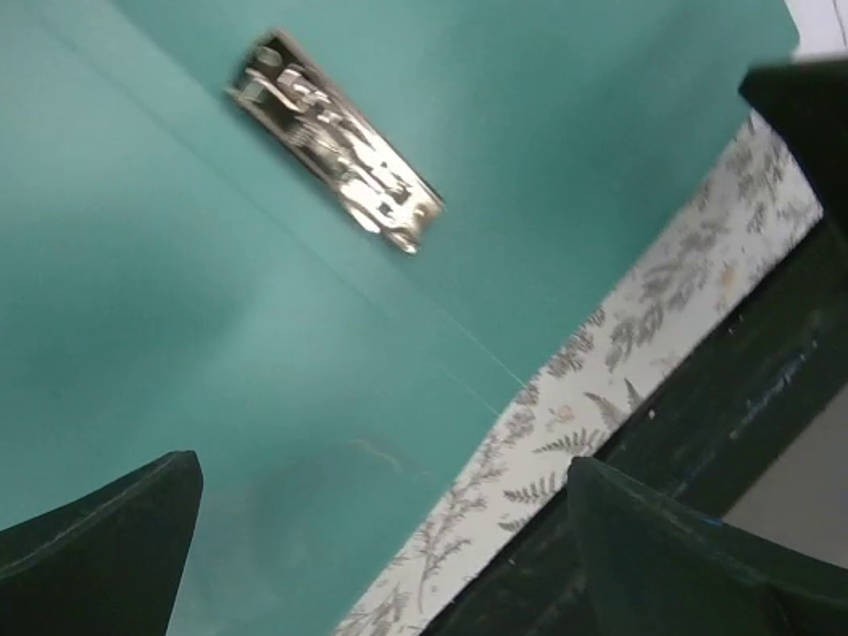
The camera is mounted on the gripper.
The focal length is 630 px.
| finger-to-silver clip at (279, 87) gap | 17.2 centimetres |
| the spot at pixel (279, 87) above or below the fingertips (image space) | above |
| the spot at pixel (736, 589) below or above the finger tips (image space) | below |
